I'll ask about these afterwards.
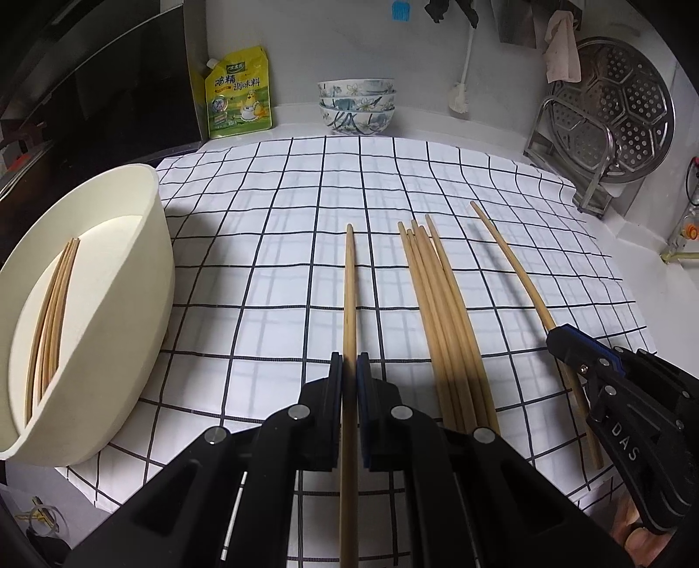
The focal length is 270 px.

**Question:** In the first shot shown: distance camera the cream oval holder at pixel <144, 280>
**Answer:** 0.11 m.

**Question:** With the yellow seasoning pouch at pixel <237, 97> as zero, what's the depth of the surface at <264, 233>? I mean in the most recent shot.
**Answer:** -0.13 m.

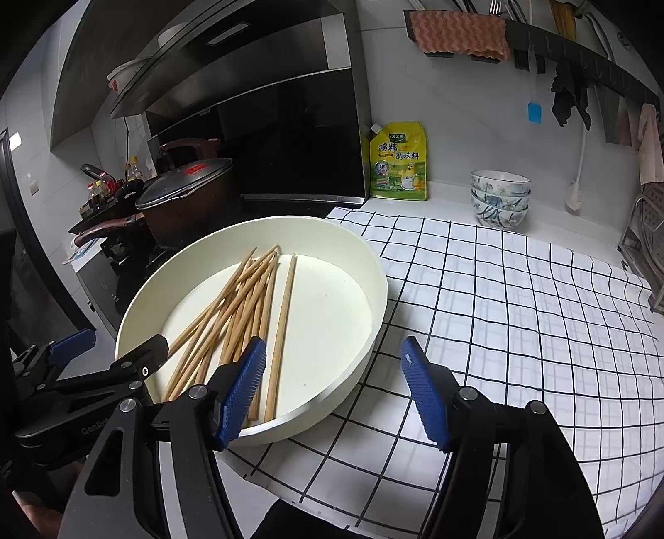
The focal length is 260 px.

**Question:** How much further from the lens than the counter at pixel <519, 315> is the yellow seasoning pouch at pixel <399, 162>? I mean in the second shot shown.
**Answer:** 0.24 m.

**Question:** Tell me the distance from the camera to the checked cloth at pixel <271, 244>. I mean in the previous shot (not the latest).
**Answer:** 0.22 m.

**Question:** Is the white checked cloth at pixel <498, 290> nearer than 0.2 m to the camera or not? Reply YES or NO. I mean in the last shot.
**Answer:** NO.

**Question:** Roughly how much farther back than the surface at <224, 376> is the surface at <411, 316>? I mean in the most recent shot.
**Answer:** 0.19 m.

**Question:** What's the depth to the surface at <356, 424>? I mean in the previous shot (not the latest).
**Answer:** 0.11 m.

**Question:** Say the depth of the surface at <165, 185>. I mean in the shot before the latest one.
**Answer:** 0.28 m.

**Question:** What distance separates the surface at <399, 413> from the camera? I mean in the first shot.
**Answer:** 0.08 m.

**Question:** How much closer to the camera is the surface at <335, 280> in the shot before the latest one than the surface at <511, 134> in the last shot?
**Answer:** 0.16 m.

